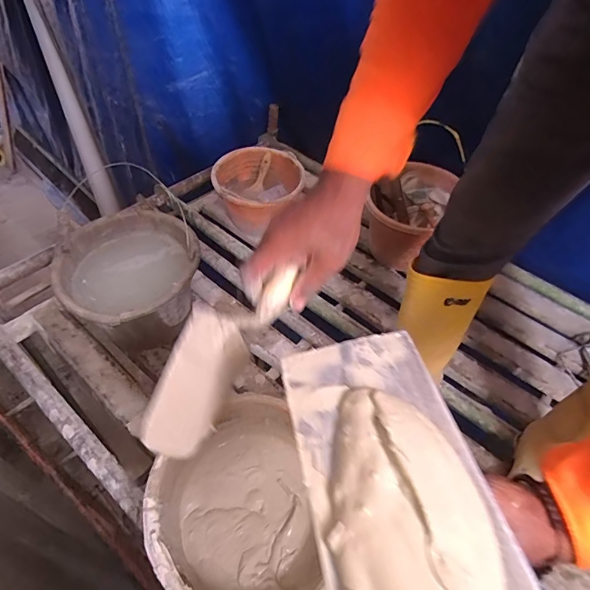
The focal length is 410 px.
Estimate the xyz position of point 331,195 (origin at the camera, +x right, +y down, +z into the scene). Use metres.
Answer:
(0.034, -0.094, 0.381)

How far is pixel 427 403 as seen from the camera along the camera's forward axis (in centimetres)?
26.6

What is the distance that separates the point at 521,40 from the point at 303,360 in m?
0.81

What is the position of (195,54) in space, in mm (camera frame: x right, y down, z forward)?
(-328, -795, 1339)

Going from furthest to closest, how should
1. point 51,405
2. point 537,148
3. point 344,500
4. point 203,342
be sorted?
point 51,405 > point 537,148 > point 203,342 > point 344,500

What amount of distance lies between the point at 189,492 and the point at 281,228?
0.46 meters

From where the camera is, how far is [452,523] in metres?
0.20

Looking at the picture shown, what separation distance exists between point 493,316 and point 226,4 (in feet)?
3.91

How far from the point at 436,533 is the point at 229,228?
1.08m

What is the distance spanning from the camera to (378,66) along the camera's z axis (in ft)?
1.22

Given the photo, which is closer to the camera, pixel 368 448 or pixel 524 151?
pixel 368 448

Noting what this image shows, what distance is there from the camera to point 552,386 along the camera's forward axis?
911mm

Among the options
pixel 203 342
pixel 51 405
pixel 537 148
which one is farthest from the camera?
pixel 51 405

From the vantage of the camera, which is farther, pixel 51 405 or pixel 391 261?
pixel 391 261

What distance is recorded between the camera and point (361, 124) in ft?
1.22

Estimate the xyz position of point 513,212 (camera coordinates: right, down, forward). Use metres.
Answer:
(0.285, -0.108, 0.529)

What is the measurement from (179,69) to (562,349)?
1.42m

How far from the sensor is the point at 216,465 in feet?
2.12

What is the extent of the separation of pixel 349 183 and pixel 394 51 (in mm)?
123

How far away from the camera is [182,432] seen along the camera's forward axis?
38.7 cm

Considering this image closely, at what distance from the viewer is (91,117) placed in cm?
195.2

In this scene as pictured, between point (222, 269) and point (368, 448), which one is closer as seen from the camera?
point (368, 448)

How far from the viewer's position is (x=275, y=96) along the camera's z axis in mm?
1351
